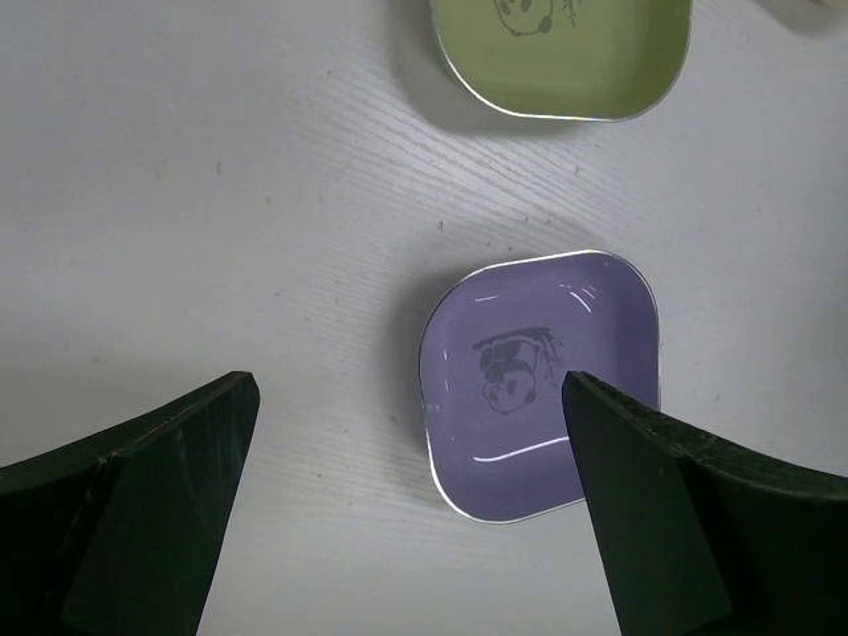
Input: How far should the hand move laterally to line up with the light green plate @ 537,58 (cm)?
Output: Probably 6.5 centimeters to the right.
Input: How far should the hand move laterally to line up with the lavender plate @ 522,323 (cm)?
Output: Probably 6.1 centimeters to the right.
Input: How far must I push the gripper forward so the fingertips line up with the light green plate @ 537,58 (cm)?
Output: It's 20.3 centimeters.
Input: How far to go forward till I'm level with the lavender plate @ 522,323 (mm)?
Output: Around 108 millimeters forward.
